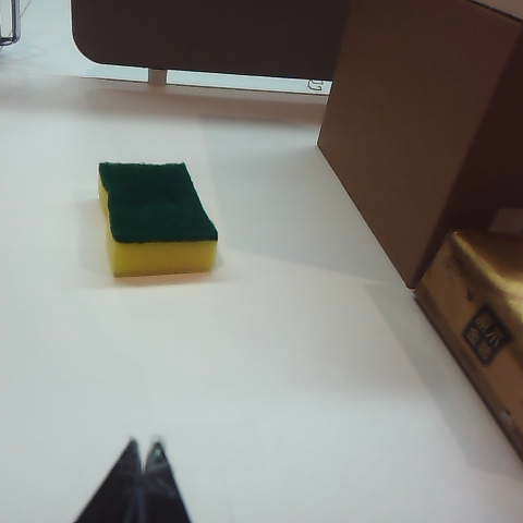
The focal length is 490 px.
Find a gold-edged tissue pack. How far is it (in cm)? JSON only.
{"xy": [487, 328], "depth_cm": 27.0}
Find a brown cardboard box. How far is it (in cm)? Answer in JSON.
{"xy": [428, 121], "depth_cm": 32.6}
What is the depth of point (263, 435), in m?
0.242
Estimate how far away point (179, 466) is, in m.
0.225
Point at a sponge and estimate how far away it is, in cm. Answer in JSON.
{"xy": [158, 218], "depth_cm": 33.3}
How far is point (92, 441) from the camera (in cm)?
23.0
